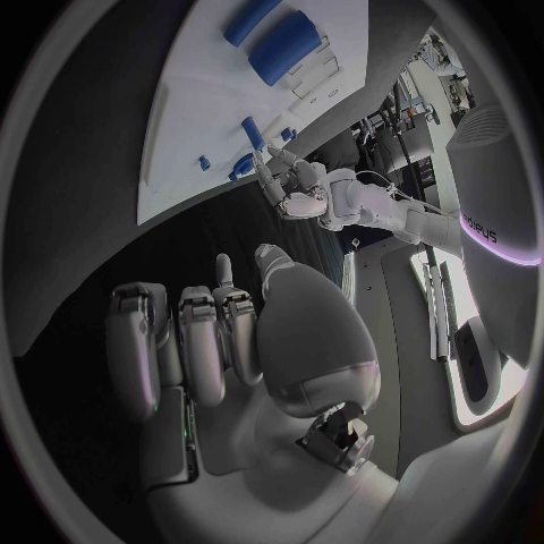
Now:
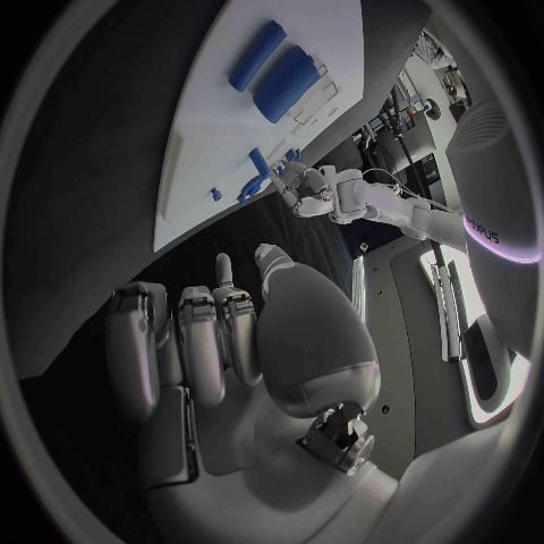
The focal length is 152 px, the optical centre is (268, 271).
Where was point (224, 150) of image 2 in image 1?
[215, 112]
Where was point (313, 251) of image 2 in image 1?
[305, 241]
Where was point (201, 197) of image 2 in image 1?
[188, 166]
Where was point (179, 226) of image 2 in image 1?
[165, 198]
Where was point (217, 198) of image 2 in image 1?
[205, 168]
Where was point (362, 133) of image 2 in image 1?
[360, 128]
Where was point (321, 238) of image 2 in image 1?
[313, 229]
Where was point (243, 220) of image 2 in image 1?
[234, 203]
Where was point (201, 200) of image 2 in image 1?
[188, 168]
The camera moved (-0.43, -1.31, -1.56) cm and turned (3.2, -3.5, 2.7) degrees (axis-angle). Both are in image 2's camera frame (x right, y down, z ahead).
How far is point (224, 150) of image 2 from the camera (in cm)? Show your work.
Same point in image 1: (215, 112)
Lens distortion: too large to triangulate
Estimated depth ≈ 14.2 cm
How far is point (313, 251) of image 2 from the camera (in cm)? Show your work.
Same point in image 1: (305, 241)
Lens distortion: small
Corrected for the turn = (305, 241) rotated by (-3.2, 3.5, -2.7) degrees = (313, 247)
Disparity in y = 247 - 251 = -4 px, too small to triangulate
Estimated depth ≈ 160.0 cm
